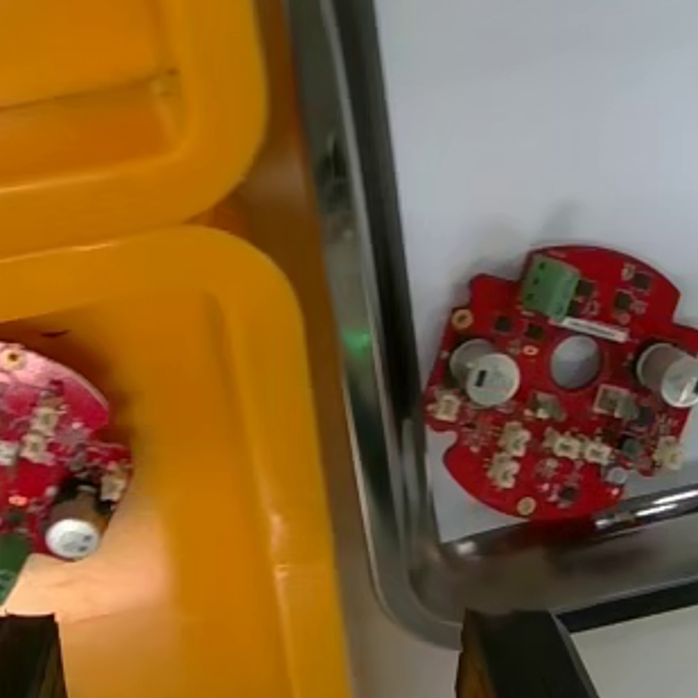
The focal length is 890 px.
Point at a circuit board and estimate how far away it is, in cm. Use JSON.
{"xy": [504, 396], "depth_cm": 25.8}
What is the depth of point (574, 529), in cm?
30.1
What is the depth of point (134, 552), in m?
0.29
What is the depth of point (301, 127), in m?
0.23
